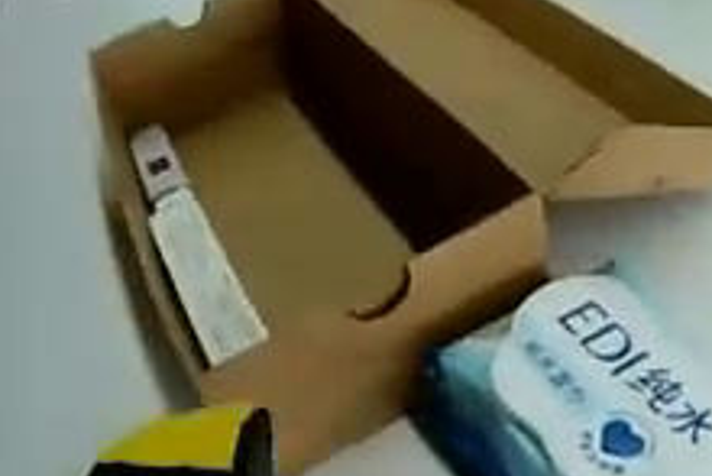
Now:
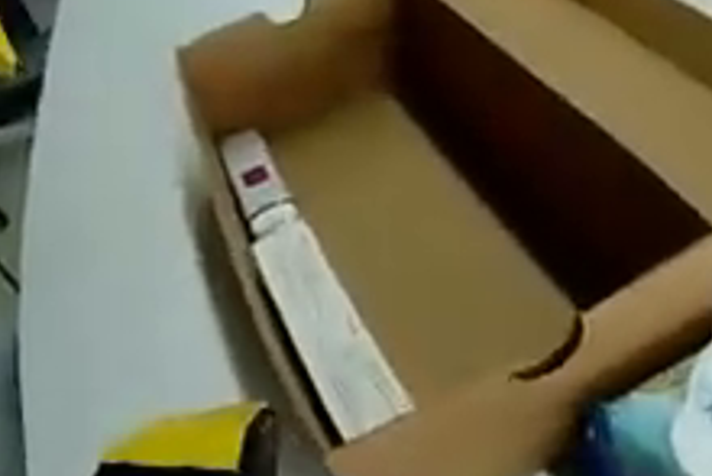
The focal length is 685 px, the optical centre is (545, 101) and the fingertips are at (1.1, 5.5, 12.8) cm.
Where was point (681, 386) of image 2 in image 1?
[506, 331]
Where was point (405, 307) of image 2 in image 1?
[275, 265]
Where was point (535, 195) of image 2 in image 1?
[398, 174]
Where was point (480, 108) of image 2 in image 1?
[357, 102]
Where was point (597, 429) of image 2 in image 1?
[434, 369]
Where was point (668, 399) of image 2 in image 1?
[495, 342]
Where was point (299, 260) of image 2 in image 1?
[190, 234]
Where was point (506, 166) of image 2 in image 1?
[376, 151]
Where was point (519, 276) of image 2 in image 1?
[379, 241]
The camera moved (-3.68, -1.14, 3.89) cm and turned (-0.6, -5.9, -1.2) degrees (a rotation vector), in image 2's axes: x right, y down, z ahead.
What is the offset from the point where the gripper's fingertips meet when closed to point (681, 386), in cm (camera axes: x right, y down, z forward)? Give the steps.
In image 1: (506, 331)
Lens distortion: too large to triangulate
Estimated depth: about 21.2 cm
Right of the camera: about 4.5 cm
Down from the camera: about 9.5 cm
From the fingertips = (right, down, depth) - fingertips = (4.5, 9.5, 21.2) - (1.1, 5.5, 12.8) = (3.4, 4.0, 8.4) cm
Between the fingers? no
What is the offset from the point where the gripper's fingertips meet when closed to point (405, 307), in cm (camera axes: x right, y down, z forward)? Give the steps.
In image 1: (275, 265)
Lens distortion: too large to triangulate
Estimated depth: about 31.6 cm
Right of the camera: about -6.8 cm
Down from the camera: about 9.9 cm
From the fingertips = (right, down, depth) - fingertips = (-6.8, 9.9, 31.6) - (1.1, 5.5, 12.8) = (-7.9, 4.4, 18.8) cm
Between the fingers? no
